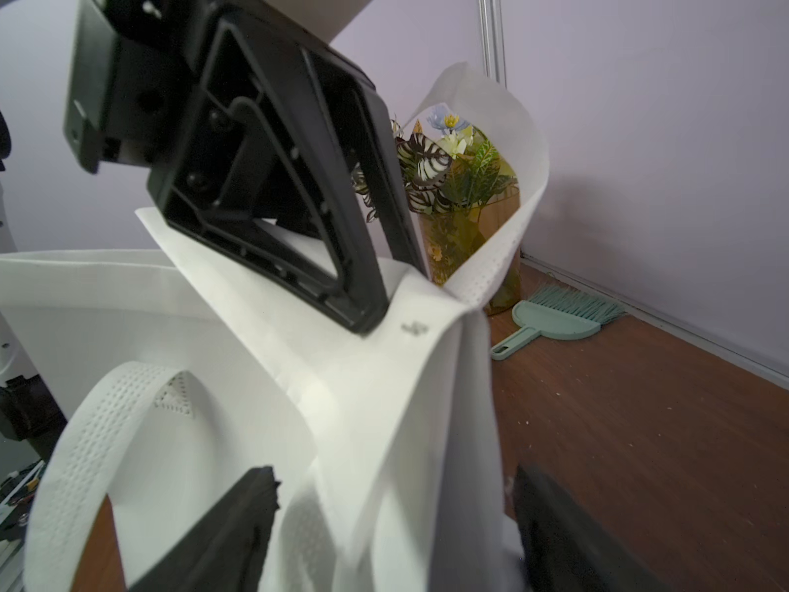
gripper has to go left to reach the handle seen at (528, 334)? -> no
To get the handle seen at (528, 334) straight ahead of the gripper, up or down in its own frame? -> down
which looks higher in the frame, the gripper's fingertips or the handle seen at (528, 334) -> the handle seen at (528, 334)
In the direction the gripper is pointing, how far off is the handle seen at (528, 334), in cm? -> about 33.1 cm
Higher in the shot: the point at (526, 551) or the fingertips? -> the fingertips
